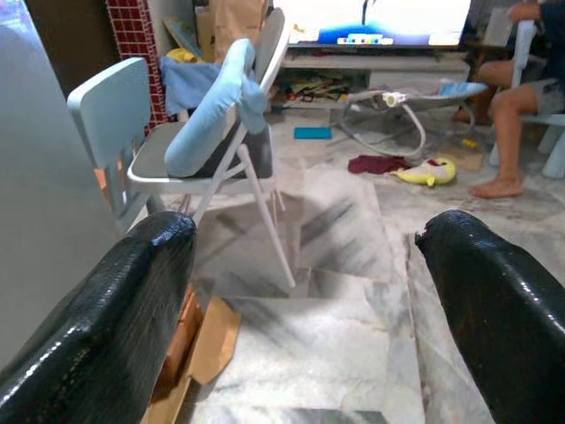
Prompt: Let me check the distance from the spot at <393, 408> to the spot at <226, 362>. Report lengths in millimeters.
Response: Approx. 419 mm

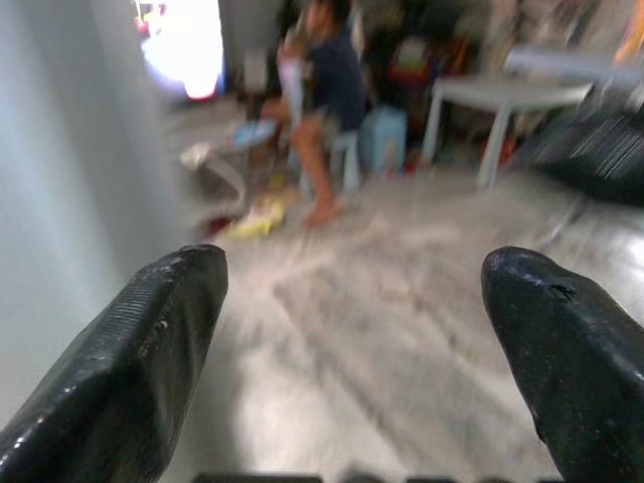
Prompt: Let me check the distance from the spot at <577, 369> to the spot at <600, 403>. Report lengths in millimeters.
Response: Approx. 6 mm

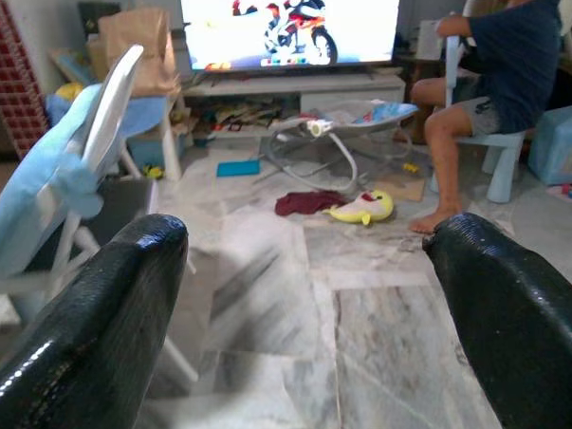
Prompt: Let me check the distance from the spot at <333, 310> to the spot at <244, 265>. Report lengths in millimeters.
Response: Approx. 354 mm

